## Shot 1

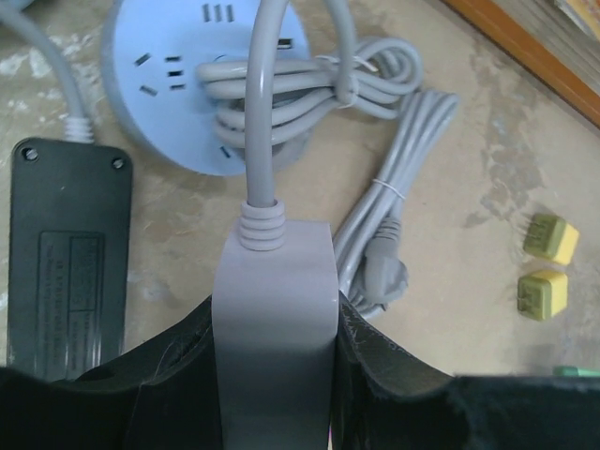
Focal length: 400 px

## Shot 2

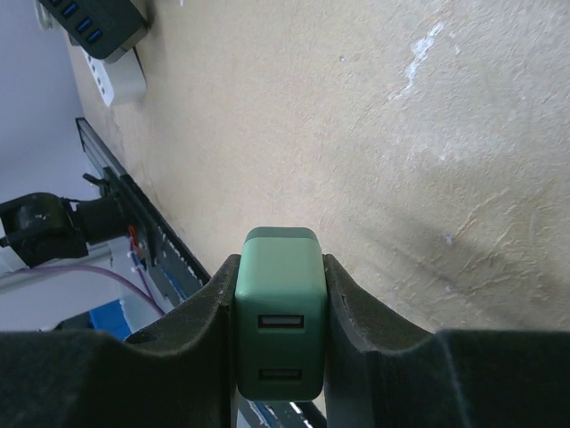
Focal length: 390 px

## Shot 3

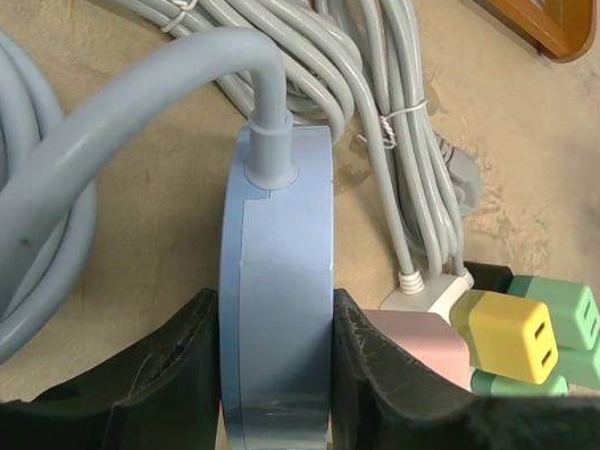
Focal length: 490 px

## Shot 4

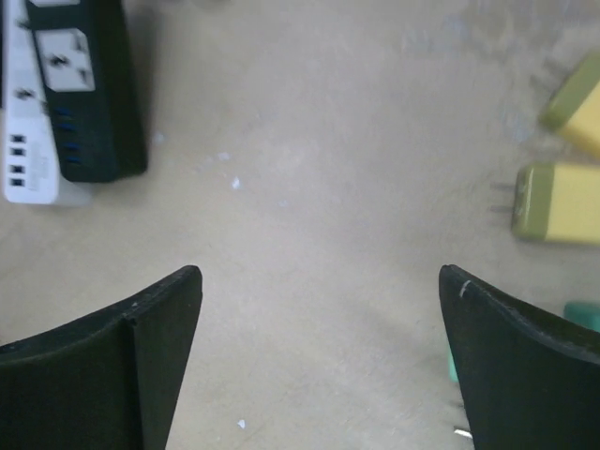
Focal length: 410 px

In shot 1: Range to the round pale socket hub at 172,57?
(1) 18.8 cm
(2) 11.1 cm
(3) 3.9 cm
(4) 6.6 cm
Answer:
1
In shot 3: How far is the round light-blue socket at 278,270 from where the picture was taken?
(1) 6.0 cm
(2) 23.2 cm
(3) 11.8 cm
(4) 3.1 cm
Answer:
3
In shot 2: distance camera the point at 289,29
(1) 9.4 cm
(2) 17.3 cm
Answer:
2
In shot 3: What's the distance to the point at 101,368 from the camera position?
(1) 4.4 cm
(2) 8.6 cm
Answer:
2
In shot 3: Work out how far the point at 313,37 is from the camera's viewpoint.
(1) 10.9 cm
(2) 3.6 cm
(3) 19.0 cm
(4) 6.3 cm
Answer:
3
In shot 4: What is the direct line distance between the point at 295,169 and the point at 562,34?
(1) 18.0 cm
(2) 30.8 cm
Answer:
1
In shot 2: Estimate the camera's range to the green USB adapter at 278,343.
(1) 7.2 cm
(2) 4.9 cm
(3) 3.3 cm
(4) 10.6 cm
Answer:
4
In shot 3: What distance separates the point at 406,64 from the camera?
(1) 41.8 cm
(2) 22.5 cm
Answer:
2
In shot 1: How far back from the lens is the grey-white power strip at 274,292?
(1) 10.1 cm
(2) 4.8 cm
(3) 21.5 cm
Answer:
1
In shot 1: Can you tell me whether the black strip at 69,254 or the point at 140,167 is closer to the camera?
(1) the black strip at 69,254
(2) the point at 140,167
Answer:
1
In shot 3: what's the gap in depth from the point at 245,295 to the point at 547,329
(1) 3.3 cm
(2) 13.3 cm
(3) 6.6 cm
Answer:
2
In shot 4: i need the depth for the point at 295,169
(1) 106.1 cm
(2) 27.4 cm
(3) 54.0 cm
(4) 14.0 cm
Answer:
2
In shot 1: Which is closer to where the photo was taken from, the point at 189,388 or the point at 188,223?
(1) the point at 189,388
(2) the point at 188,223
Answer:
1
